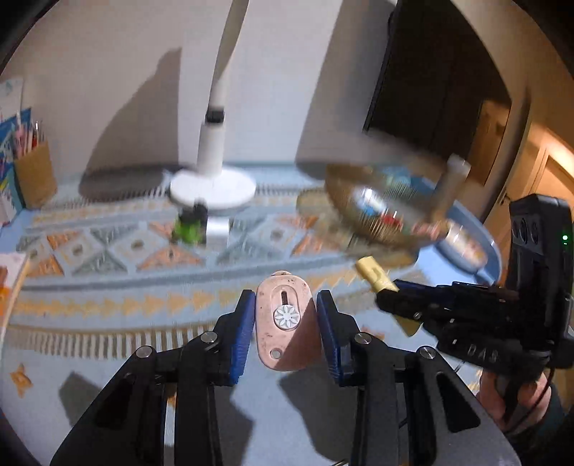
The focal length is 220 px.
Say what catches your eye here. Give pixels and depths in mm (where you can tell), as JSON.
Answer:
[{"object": "brown pencil cup", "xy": [34, 172]}, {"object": "pink oval case", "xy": [283, 323], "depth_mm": 118}, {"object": "lighter", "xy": [375, 274]}, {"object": "blue-rimmed dish", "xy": [466, 244], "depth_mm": 454}]

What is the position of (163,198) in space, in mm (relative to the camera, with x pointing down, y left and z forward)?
(-71, 205, 332)

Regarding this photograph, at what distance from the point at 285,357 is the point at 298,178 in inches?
17.54

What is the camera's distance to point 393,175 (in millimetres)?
543

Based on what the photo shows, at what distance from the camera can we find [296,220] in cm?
36.3

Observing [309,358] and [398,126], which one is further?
[398,126]

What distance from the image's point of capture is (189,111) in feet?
1.15

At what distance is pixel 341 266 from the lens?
300 millimetres

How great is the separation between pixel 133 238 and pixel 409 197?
1.805 ft

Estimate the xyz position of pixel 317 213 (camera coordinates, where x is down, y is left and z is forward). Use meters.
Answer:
(-0.048, -0.061, 0.399)

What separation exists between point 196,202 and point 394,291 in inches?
9.51

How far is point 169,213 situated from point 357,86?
1.628 ft

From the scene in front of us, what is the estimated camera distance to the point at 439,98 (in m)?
0.38

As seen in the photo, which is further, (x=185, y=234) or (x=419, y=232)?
(x=419, y=232)

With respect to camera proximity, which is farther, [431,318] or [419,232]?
[419,232]

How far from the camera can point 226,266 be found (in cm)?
25.5

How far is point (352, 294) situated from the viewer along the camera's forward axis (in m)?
0.26

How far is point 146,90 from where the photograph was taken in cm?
28.6
